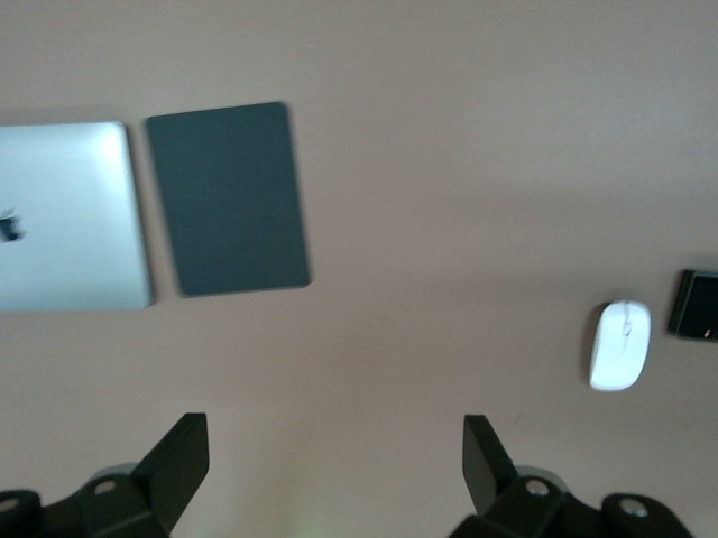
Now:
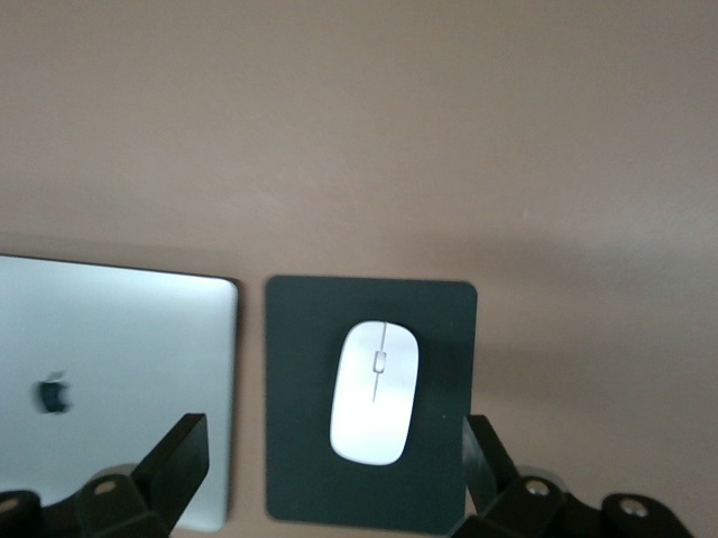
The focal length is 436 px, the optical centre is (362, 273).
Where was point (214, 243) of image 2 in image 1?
[103, 99]
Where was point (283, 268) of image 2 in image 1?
[155, 110]
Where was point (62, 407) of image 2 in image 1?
[17, 235]
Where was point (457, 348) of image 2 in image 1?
[284, 151]
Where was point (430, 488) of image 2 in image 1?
[285, 256]
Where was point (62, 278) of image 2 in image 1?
out of view
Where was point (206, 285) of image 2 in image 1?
[102, 128]
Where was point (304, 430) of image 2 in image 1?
[192, 228]
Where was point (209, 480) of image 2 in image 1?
[133, 272]
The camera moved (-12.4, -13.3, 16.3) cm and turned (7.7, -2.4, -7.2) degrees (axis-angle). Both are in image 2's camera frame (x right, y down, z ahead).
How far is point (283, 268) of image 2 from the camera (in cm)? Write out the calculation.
Same point in image 1: (155, 110)
Lens distortion: small
With the camera's turn undone = (155, 110) rotated by (-7.7, 2.4, 7.2) degrees = (202, 154)
Disparity in y = 154 - 268 = -114 px
Pixels from centre = 154 - 273 = -119 px
Depth = (focal length * move down - pixels from centre * move ahead) / disparity = (436 * (-13.3) - (-119) * 16.3) / (-114) = (-5798.8 - (-1939.7)) / (-114) = -3859.1 / (-114) = 33.9 cm
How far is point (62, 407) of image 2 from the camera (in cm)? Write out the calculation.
Same point in image 1: (17, 235)
Lens distortion: small
With the camera's turn undone = (17, 235) rotated by (-7.7, 2.4, 7.2) degrees = (52, 254)
Disparity in y = 254 - 407 = -153 px
Pixels from centre = 254 - 273 = -19 px
Depth = (focal length * move down - pixels from centre * move ahead) / disparity = (436 * (-13.3) - (-19) * 16.3) / (-153) = (-5798.8 - (-309.7)) / (-153) = -5489.1 / (-153) = 35.9 cm
